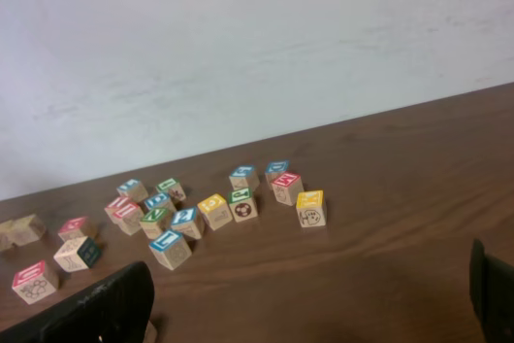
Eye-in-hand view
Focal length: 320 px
forward gap from the gripper tips along the approach axis to the cube at (77,257) - 227 millimetres.
the block at (35,280) left/right of gripper - Left.
the cube at (77,257) side-to-side offset from the jaws - 278 millimetres to the left.
axial distance tip to the block at (35,280) - 195 millimetres.
